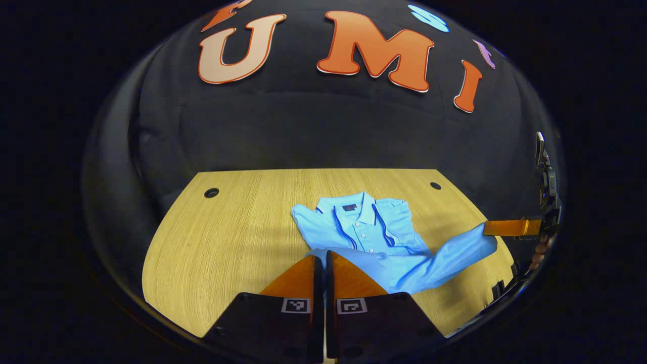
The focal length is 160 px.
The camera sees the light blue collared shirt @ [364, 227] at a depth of 0.377 metres.
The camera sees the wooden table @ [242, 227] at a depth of 0.353 metres.
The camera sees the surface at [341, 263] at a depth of 0.119 metres.
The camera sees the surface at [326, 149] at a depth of 0.558 metres.
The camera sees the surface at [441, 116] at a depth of 0.450 metres.
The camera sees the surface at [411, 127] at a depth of 0.496 metres.
